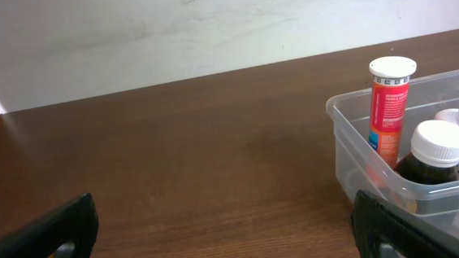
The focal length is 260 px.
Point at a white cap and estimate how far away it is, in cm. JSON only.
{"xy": [439, 138], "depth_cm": 17.5}
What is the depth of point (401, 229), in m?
0.069
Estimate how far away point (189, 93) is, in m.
0.570
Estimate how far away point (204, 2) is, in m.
0.542
